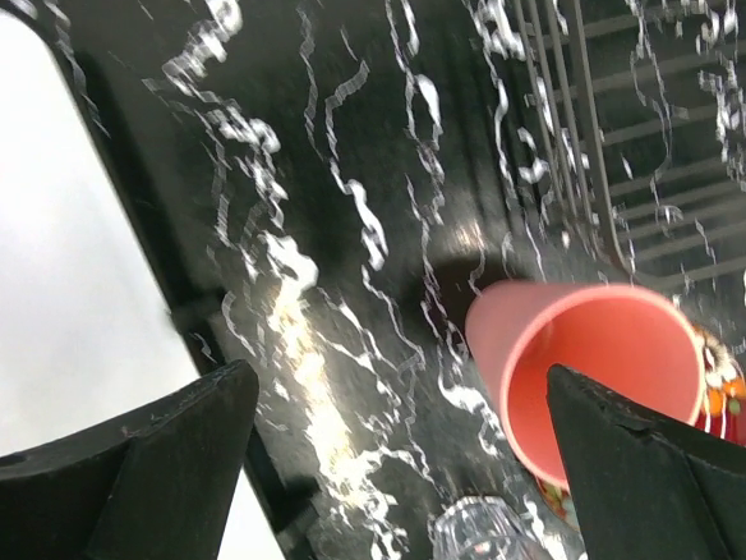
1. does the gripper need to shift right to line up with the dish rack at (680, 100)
Yes
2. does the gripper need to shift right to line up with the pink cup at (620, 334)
Yes
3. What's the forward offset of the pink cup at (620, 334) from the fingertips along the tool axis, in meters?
0.065m
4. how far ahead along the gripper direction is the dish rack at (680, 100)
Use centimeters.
22.3cm
